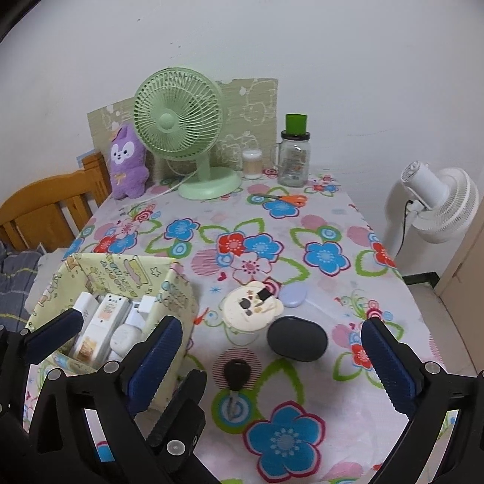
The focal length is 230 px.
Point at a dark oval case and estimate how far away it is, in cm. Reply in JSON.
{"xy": [297, 339], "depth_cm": 25.9}
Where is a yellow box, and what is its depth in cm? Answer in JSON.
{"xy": [176, 298], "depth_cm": 23.2}
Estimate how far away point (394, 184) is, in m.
0.74
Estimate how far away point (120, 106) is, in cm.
46.1
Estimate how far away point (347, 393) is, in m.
0.22
